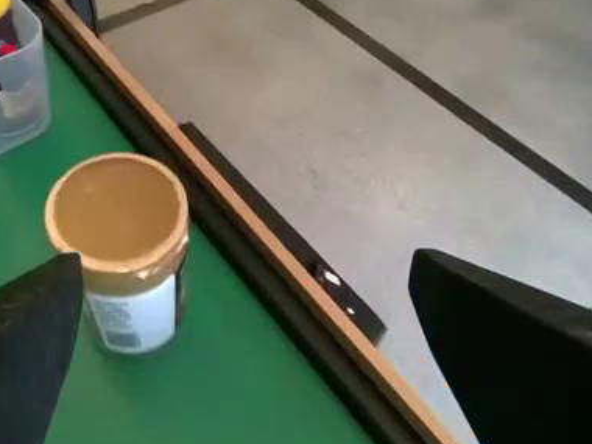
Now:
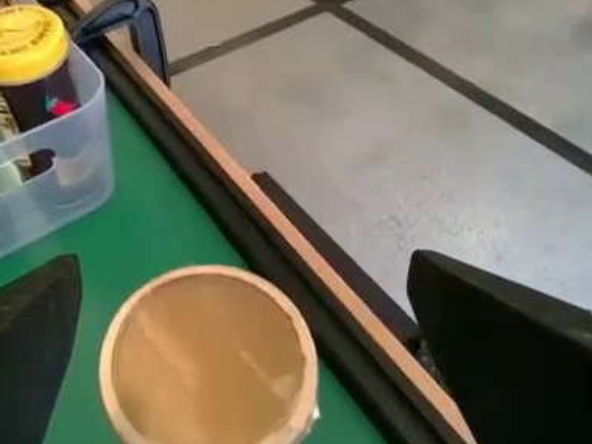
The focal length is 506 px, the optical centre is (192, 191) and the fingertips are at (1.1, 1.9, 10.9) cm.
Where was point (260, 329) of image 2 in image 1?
[161, 199]
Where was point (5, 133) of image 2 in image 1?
out of view
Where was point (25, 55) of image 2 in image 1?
out of view
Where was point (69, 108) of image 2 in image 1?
[12, 48]
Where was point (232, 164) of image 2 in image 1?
[161, 113]
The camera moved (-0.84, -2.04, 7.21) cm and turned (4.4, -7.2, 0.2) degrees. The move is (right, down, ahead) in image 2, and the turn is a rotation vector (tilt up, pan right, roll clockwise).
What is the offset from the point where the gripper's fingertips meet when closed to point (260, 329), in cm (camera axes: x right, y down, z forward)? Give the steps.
Same point in image 1: (161, 199)
Lens distortion: small
Corrected for the turn = (161, 199) rotated by (-4.4, 7.2, -0.2) degrees = (225, 238)
Disparity in y = 238 − 329 = -91 px
Pixels from centre = 238 − 191 = 47 px
Depth = (focal length × move down − pixels from centre × move ahead) / disparity = (506 × (-2.04) − 47 × 7.21) / (-91) = (-1032.24 − 338.87) / (-91) = -1371.11 / (-91) = 15.1 cm
Right of the camera = (x − centre x) × depth / focal length = (260 − 192) × 15.1 / 506 = 2.0 cm
Down from the camera = (y − centre y) × depth / focal length = (329 − 191) × 15.1 / 506 = 4.1 cm
Offset = (right, down, depth) − fingertips = (2.0, 4.1, 15.1) − (1.1, 1.9, 10.9) = (0.9, 2.2, 4.2) cm
Is that point where the fingertips would close? no
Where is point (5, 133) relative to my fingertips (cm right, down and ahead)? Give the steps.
Same point in image 1: out of view, so can't triangulate
Depth by eye ≈ 27.6 cm
Right of the camera = (x − centre x) × depth / focal length = (5 − 192) × 27.6 / 506 = -10.2 cm
Down from the camera = (y − centre y) × depth / focal length = (133 − 191) × 27.6 / 506 = -3.2 cm
Offset = (right, down, depth) − fingertips = (-10.2, -3.2, 27.6) − (1.1, 1.9, 10.9) = (-11.3, -5.1, 16.7) cm
Is that point where the fingertips would close? no
